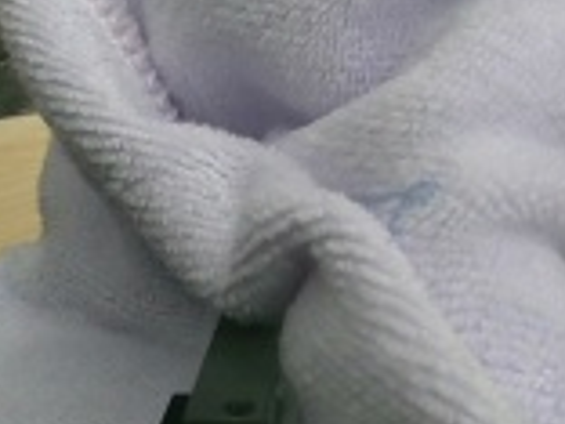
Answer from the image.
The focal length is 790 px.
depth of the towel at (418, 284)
Its depth is about 0.079 metres.
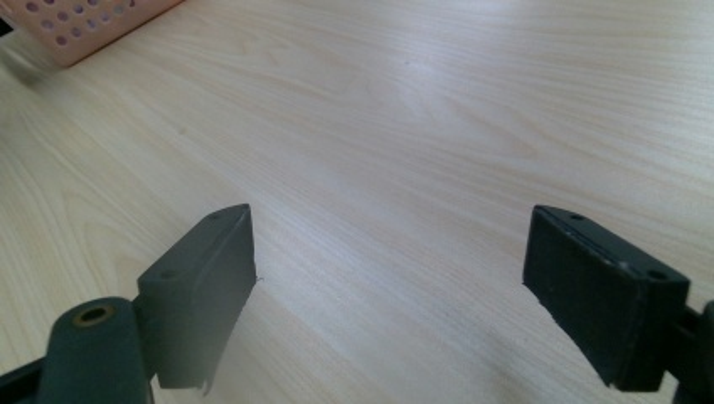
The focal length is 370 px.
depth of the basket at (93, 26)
Its depth is about 0.351 metres.
